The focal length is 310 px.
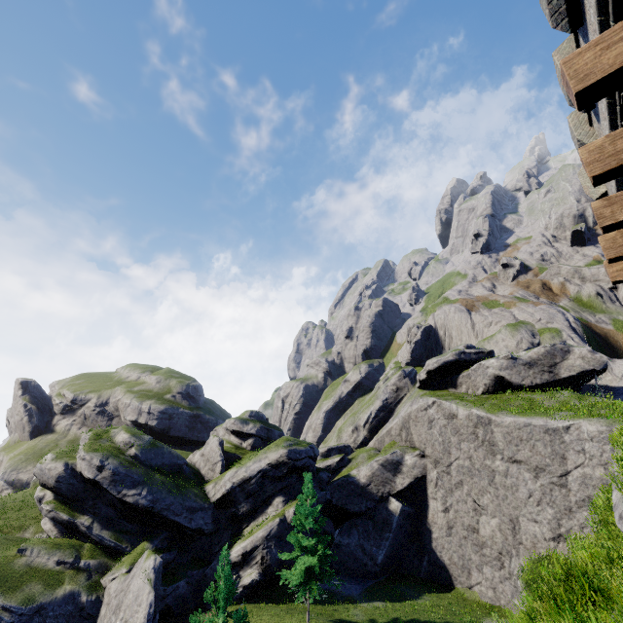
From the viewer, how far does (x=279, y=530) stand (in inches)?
1142

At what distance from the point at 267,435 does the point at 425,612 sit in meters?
24.6

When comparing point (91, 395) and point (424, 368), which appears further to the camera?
point (91, 395)

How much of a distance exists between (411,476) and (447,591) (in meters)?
9.90

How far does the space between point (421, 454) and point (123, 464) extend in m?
31.7

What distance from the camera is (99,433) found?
34.4 metres

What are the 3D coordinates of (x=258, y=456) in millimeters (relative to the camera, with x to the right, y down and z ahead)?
(-5636, 15358, 33094)

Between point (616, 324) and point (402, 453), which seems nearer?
point (402, 453)

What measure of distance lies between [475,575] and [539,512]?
9.94 m

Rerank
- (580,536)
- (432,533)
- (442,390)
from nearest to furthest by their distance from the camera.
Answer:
1. (580,536)
2. (432,533)
3. (442,390)

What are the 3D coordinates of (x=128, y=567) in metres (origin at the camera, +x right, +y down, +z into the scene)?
(-15.40, 21.44, 26.14)

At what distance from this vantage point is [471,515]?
30109 millimetres

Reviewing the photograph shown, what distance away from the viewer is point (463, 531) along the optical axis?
30.6 meters

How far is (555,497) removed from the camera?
23.8 m

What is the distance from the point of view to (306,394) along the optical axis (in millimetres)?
75562

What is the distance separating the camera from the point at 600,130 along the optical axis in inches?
413

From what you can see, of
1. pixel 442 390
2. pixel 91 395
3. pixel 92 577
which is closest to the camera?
pixel 92 577

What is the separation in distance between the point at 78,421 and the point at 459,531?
62.4 m

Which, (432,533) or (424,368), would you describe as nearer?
(432,533)

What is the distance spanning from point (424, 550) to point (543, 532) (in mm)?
14138

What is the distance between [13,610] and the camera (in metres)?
22.5

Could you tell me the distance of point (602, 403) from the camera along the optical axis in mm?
25484

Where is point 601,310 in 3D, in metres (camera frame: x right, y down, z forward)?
(52.67, -0.27, 56.66)
